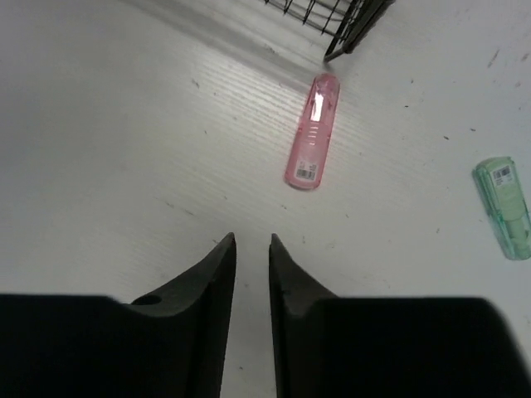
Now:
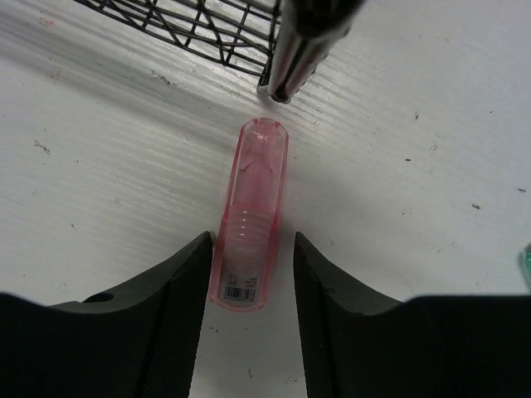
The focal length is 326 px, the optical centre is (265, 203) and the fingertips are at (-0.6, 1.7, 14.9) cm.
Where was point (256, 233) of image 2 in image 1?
[318, 137]
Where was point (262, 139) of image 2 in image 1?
[326, 84]
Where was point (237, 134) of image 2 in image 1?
[310, 83]
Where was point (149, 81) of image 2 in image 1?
[263, 50]
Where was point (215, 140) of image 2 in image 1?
[296, 87]
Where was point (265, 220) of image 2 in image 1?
[323, 130]
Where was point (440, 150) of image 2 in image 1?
[425, 102]
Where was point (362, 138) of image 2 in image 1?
[380, 92]
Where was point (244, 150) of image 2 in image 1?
[315, 90]
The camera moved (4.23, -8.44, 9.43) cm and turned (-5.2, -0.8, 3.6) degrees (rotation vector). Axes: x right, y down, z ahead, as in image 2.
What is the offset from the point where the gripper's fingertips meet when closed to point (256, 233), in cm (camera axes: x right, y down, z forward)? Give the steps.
Match in image 1: (318, 137)
Lens distortion: small
With the camera's turn undone = (318, 137) rotated by (5.2, 0.8, -3.6) degrees = (319, 102)
Shift in y = 102 - 233 = -131 px
Pixels from centre = 102 - 203 = -101 px
Depth = (focal length * move down - pixels from centre * move ahead) / shift = (326 * (-8.44) - (-101) * 9.43) / (-131) = (-2751.44 - (-952.43)) / (-131) = -1799.01 / (-131) = 13.7 cm
Right of the camera = (x - centre x) * depth / focal length = (256 - 265) * 13.7 / 326 = -0.4 cm
Down from the camera = (y - centre y) * depth / focal length = (233 - 203) * 13.7 / 326 = 1.3 cm
From the fingertips = (right, down, depth) - fingertips = (-0.4, 1.3, 13.7) - (-0.6, 1.7, 14.9) = (0.2, -0.4, -1.2) cm
Is that point where the fingertips would close? maybe
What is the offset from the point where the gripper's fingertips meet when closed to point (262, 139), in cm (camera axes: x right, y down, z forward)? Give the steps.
Match in image 1: (326, 84)
Lens distortion: small
With the camera's turn undone = (326, 84) rotated by (5.2, 0.8, -3.6) degrees = (324, 45)
Shift in y = 45 - 139 = -94 px
Pixels from centre = 45 - 203 = -158 px
Depth = (focal length * move down - pixels from centre * move ahead) / shift = (326 * (-8.44) - (-158) * 9.43) / (-94) = (-2751.44 - (-1489.94)) / (-94) = -1261.5 / (-94) = 13.4 cm
Right of the camera = (x - centre x) * depth / focal length = (262 - 265) * 13.4 / 326 = -0.1 cm
Down from the camera = (y - centre y) * depth / focal length = (139 - 203) * 13.4 / 326 = -2.6 cm
From the fingertips = (right, down, depth) - fingertips = (-0.1, -2.6, 13.4) - (-0.6, 1.7, 14.9) = (0.5, -4.3, -1.5) cm
Is that point where the fingertips would close? no
